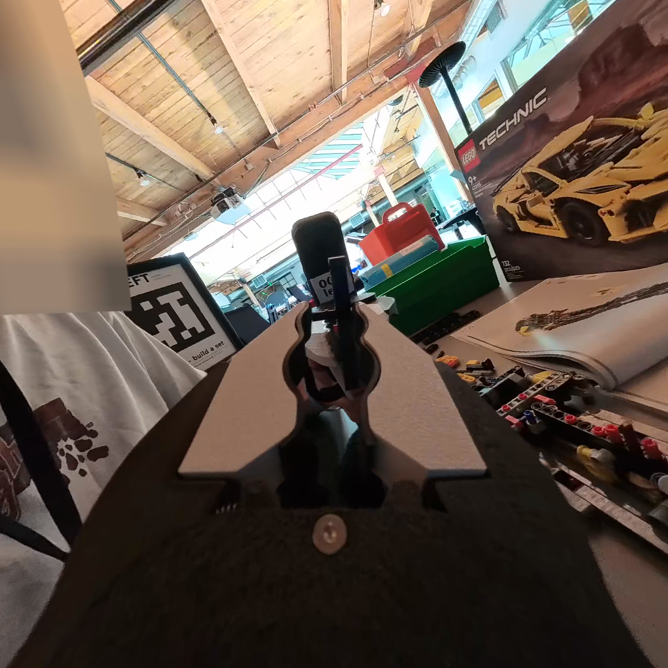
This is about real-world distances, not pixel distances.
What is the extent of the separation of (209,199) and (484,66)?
507.6 centimetres

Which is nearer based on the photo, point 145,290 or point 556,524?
point 556,524

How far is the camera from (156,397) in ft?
1.101

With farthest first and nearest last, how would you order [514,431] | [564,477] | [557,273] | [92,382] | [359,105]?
[359,105]
[557,273]
[92,382]
[564,477]
[514,431]

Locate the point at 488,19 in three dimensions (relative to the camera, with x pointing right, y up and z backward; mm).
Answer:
(2319, 4708, -4323)

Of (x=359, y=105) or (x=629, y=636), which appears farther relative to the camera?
(x=359, y=105)

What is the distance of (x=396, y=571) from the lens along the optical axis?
0.045m

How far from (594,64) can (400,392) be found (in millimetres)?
430

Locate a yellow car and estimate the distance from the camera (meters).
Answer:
(587, 184), 0.347 meters

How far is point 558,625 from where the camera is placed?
0.040 metres

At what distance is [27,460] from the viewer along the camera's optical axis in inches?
8.75

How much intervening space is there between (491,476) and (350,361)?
9.2 cm

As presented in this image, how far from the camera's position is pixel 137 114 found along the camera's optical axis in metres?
3.068

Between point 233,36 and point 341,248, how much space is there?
4.120 meters

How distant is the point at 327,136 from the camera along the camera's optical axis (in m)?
4.849

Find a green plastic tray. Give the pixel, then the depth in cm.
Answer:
(438, 285), 55.6 cm

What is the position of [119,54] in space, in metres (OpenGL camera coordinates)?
(-1.867, 2.442, -2.546)

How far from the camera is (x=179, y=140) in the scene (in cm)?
388.2

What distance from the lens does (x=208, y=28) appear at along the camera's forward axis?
276.7 centimetres

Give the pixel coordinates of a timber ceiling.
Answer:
(233, 84)
